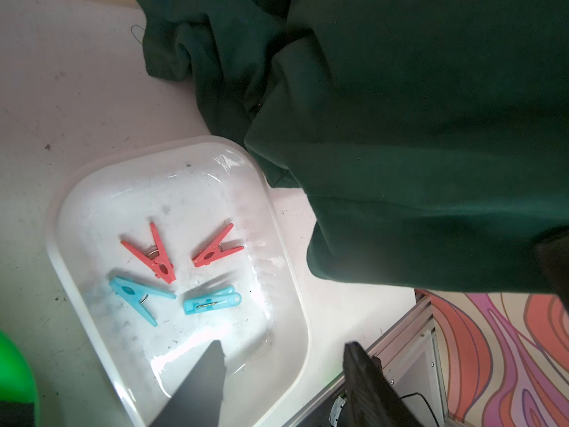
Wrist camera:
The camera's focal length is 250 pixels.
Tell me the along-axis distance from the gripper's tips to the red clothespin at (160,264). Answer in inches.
5.2 in.
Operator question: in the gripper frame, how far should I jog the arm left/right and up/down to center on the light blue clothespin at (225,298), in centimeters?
Left by 5.8 cm and down by 9.8 cm.
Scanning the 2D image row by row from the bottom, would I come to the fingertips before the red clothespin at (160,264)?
Yes.
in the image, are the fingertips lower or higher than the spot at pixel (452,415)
Higher.
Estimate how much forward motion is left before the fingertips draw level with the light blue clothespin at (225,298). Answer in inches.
5.1 in.
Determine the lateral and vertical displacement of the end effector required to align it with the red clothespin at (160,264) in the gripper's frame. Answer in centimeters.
Left by 11.9 cm and down by 5.9 cm.
